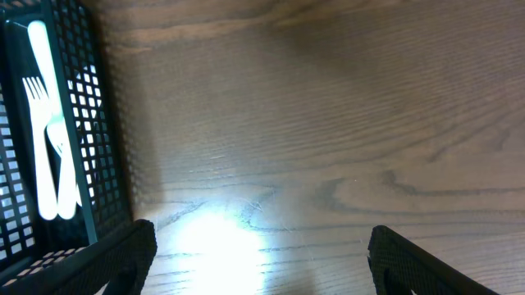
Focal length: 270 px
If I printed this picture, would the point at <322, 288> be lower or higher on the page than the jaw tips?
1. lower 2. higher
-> 1. lower
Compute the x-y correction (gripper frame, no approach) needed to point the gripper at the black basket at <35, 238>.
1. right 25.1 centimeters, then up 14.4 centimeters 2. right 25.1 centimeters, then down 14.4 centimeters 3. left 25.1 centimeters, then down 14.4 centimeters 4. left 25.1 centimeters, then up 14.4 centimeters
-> 3. left 25.1 centimeters, then down 14.4 centimeters
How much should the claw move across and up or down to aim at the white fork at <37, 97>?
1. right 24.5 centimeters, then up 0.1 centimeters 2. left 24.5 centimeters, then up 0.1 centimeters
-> 2. left 24.5 centimeters, then up 0.1 centimeters
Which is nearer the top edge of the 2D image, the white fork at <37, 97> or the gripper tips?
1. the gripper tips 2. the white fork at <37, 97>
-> 2. the white fork at <37, 97>
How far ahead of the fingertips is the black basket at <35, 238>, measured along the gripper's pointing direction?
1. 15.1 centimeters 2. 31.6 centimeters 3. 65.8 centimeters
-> 1. 15.1 centimeters
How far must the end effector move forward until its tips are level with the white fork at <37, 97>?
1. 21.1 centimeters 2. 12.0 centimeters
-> 1. 21.1 centimeters
